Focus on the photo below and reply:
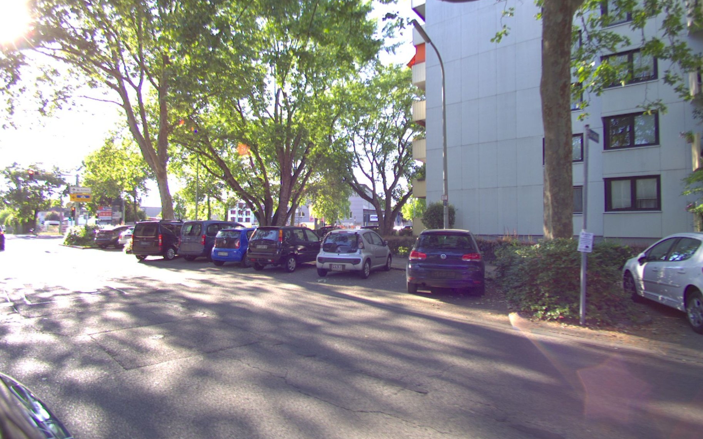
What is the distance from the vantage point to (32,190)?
55390 mm

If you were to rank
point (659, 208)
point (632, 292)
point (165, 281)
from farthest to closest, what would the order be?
point (659, 208), point (165, 281), point (632, 292)

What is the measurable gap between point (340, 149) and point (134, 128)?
22645mm

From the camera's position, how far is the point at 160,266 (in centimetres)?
1507

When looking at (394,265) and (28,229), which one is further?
(28,229)

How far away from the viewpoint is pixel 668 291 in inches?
270

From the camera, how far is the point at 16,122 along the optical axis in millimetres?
20433

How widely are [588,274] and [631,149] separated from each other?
1399cm

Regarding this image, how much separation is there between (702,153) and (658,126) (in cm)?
264

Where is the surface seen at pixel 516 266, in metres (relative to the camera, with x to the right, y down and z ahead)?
(3.66, 1.02, 8.66)

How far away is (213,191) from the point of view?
51.2 m

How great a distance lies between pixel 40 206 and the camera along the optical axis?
189 feet

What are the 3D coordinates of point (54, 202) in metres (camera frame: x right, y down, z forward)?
(-50.37, -2.79, 63.55)

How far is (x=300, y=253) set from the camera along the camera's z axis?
1318cm

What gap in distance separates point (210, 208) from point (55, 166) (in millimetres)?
26085

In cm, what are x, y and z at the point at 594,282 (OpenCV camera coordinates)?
(416, 106, 674)

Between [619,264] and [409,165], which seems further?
[409,165]

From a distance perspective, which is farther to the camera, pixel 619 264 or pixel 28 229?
pixel 28 229

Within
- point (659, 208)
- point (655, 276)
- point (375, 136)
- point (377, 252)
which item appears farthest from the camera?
point (375, 136)

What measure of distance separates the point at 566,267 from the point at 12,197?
238 feet

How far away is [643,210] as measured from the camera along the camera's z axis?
16.9m

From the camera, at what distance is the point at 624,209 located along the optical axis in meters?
17.4

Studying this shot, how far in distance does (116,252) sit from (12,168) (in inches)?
1964
